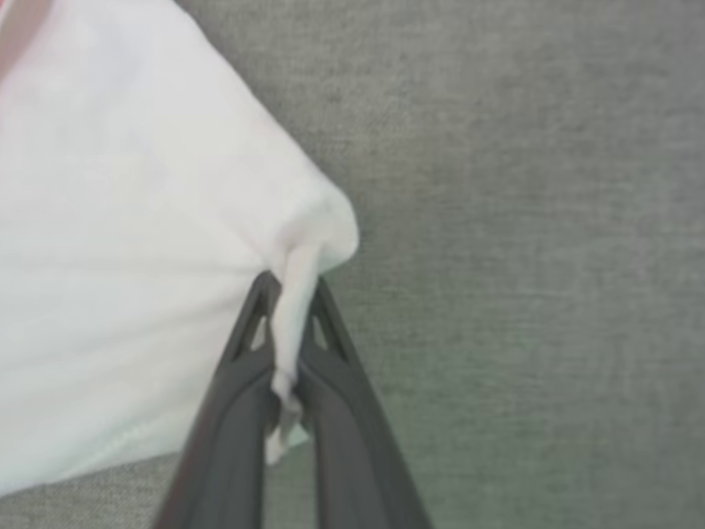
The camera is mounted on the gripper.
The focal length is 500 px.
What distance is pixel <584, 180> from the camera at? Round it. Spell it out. Five inches.
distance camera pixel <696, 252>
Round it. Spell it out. Five inches.
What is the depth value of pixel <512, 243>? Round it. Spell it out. Five inches.
